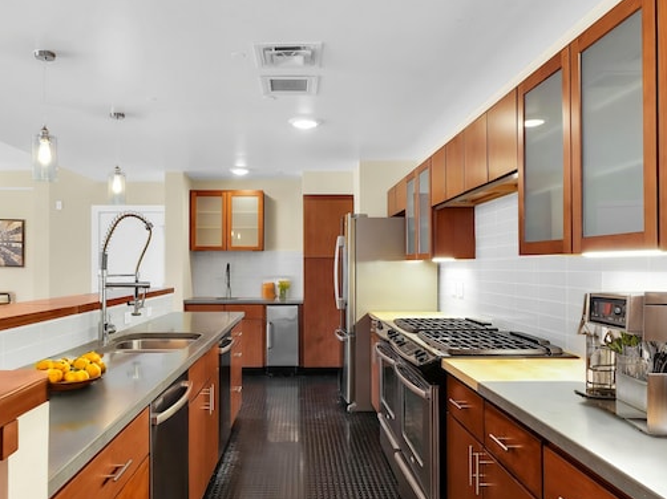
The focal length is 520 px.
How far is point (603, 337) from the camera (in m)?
1.559
